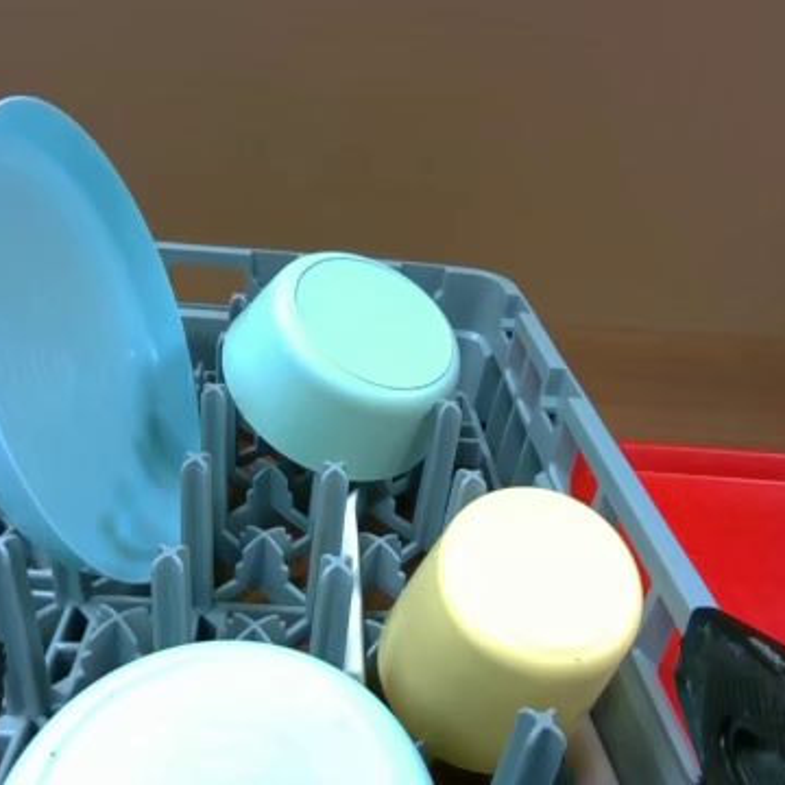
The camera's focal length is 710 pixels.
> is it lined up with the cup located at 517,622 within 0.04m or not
no
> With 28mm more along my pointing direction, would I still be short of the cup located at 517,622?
yes
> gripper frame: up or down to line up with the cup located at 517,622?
down
